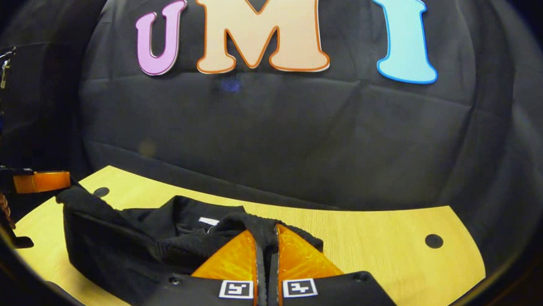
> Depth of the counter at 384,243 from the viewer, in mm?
Roughly 299 mm.
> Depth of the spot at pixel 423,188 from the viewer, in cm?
Roughly 43.2 cm.
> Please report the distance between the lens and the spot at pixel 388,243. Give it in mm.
Roughly 298 mm.
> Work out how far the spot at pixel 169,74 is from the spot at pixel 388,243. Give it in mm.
Roughly 741 mm.
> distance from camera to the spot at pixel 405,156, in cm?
Roughly 42.4 cm.
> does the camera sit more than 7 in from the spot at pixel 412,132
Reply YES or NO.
YES.
